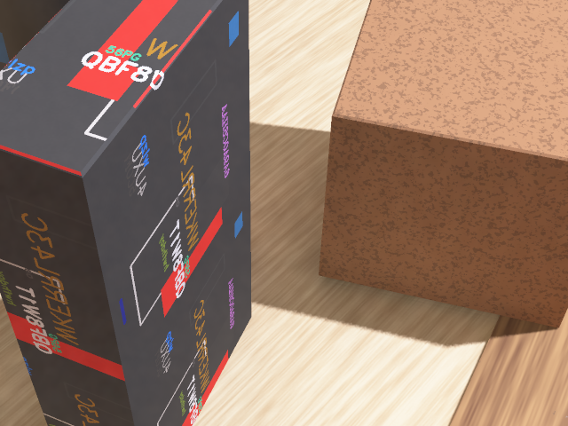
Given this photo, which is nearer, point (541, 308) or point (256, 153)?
point (541, 308)

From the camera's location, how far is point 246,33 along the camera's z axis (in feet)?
0.873

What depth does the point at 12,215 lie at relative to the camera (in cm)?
22.0

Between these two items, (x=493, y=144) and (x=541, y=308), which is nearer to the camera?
(x=493, y=144)

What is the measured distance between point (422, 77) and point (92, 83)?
0.154 m

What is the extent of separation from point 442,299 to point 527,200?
2.80 inches

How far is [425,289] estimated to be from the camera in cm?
37.9

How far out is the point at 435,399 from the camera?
1.164 ft

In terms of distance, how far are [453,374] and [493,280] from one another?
0.041m

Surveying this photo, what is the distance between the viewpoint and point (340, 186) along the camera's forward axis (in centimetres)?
34.6

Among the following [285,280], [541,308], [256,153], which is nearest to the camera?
[541,308]

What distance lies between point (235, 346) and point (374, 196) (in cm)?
8.5

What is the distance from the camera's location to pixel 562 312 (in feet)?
1.205

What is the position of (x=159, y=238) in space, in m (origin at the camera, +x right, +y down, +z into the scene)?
(-0.035, 0.007, 0.251)

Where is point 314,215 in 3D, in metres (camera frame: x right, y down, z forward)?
(0.014, 0.001, 0.417)

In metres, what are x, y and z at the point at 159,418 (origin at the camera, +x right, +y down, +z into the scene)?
(-0.042, 0.068, 0.302)

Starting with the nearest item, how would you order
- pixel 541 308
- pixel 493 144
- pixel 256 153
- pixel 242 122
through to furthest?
pixel 242 122 < pixel 493 144 < pixel 541 308 < pixel 256 153

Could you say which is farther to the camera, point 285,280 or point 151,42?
point 285,280

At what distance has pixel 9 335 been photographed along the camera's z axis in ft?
1.214

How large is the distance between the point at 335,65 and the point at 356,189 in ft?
0.525

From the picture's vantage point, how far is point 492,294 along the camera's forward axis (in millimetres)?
370

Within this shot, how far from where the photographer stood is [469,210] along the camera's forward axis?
0.338 metres

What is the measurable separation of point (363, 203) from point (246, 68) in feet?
0.309
